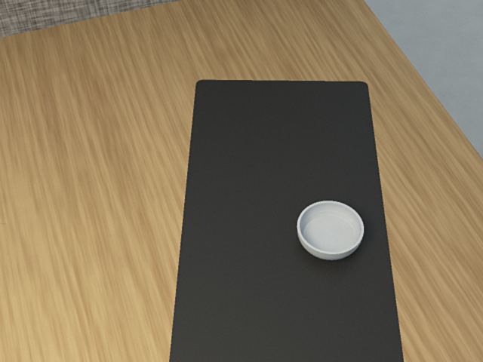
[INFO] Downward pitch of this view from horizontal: 50°
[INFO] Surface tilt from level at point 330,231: 0°
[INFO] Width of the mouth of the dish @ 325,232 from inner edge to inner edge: 7.8 centimetres
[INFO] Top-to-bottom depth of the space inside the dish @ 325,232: 2.1 centimetres
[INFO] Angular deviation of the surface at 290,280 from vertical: 90°
